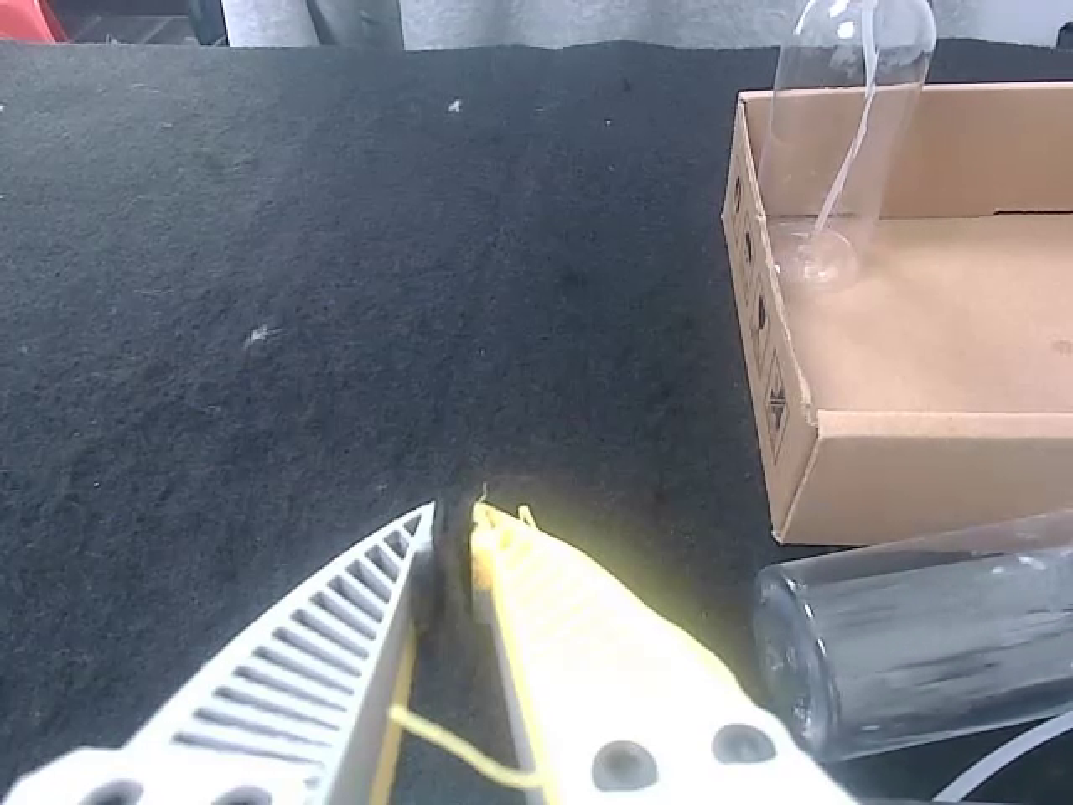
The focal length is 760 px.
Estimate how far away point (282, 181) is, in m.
0.355
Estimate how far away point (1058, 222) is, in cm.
29.5
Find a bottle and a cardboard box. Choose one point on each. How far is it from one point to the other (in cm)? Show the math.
Bottle: at (832, 141), depth ≈ 25.8 cm
Cardboard box: at (914, 386), depth ≈ 24.8 cm
Offset across the image ≈ 8.5 cm
Depth offset = 25.8 − 24.8 = 1.0 cm
Distance = √(offset across the image² + depth offset²) = √(8.5² + 1.0²) = 8.6 cm
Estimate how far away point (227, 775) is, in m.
0.071
